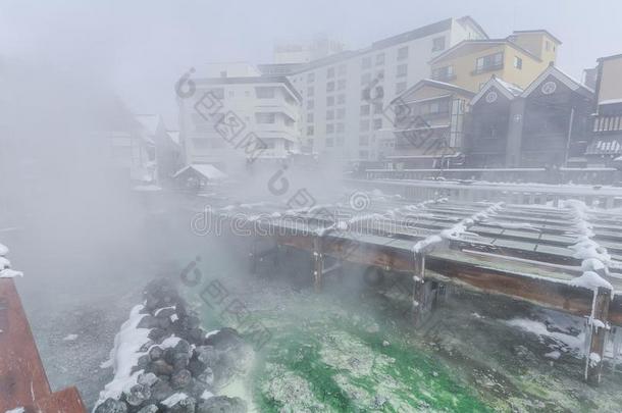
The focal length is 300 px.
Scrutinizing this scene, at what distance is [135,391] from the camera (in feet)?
12.0

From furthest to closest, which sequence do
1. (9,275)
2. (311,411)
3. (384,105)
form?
(384,105) → (311,411) → (9,275)

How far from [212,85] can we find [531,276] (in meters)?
35.8

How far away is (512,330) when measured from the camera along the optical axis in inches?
223

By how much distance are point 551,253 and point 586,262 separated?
2.55 ft

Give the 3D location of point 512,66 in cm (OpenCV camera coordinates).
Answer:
(1881, -1305, 2780)

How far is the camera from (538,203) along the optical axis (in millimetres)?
11188

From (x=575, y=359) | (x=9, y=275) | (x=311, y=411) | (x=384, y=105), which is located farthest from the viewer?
(x=384, y=105)

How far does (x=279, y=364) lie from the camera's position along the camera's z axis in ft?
15.9

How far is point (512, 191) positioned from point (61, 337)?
1427 cm

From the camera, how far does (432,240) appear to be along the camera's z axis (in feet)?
17.5

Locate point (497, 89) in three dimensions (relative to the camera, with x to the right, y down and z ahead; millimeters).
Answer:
(13931, -8779, 22281)

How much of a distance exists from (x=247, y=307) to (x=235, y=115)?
99.0 feet

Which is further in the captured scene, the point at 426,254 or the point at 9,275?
the point at 426,254

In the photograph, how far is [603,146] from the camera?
17.3 meters

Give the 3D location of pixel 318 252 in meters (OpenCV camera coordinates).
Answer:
(0.18, 1.06, 6.89)

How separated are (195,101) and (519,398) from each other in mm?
35856

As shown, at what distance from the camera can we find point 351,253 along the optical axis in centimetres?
638

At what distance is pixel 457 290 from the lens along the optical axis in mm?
7395

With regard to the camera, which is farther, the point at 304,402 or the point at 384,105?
the point at 384,105

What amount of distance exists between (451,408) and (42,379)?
4470 millimetres

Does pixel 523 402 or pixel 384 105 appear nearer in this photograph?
pixel 523 402

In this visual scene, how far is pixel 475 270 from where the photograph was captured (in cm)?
467
